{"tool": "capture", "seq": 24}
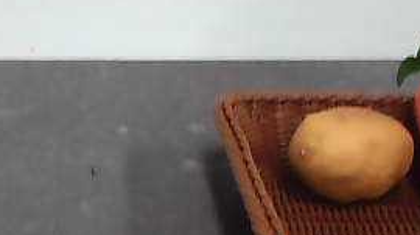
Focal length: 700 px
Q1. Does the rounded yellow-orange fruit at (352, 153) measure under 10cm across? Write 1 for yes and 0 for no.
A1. 1

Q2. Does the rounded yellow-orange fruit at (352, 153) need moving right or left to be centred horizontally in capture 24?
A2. left

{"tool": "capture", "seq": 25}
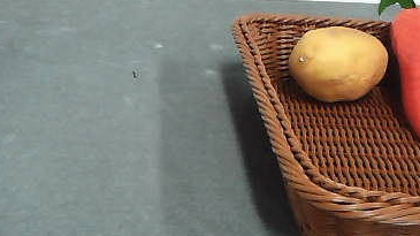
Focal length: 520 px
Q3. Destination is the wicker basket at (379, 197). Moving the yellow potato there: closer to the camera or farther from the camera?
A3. closer

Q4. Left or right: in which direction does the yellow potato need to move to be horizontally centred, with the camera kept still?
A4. left

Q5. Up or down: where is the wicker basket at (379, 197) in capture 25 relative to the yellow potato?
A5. down

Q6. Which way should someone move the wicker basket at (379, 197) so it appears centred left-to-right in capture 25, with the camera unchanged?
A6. left

